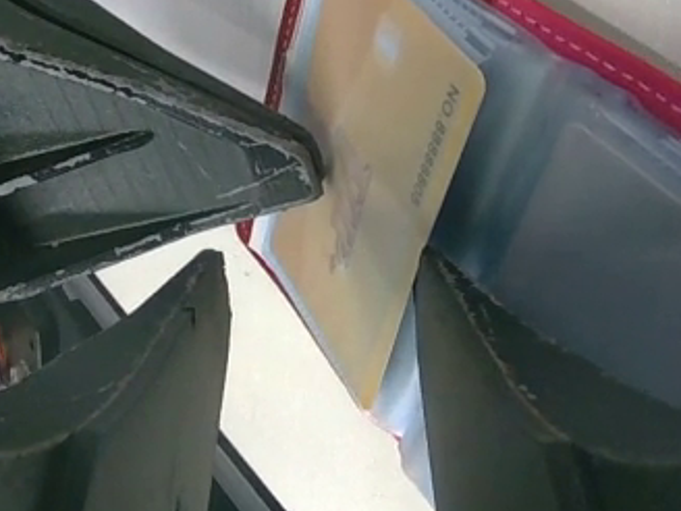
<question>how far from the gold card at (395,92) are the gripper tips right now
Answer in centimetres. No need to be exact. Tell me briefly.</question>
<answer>The straight-line distance between the gripper tips and the gold card at (395,92) is 4 centimetres.</answer>
